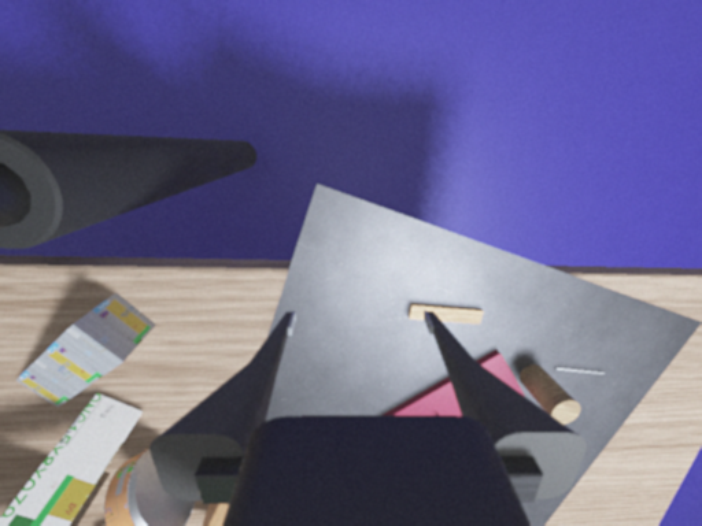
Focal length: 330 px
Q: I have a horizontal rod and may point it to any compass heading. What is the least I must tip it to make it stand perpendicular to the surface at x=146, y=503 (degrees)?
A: 0
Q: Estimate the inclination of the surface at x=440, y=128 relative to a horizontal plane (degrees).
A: 0
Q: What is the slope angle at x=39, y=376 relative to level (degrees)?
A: 22
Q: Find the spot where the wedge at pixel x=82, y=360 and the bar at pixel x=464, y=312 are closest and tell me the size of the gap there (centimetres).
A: 24.7
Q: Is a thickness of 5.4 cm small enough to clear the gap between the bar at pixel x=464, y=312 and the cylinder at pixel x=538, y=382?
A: yep
